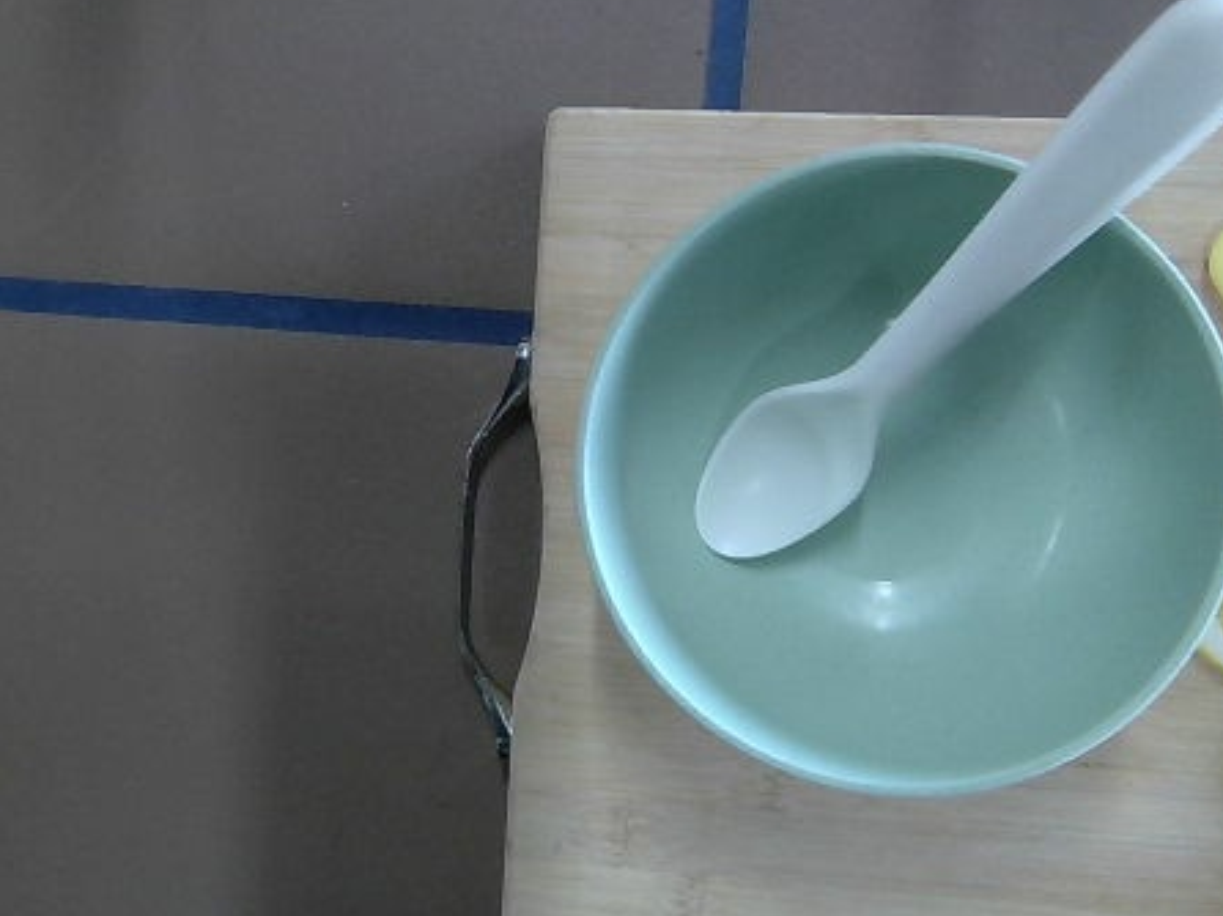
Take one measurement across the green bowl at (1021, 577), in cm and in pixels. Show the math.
Actual size ≈ 13.6 cm
Edge pixels: (617, 319), (1204, 627)
Size in pixels = √((1204 - 617)² + (627 - 319)²) = 663 px
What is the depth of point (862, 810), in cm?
33.9
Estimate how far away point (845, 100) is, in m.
0.349
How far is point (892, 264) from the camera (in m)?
0.301
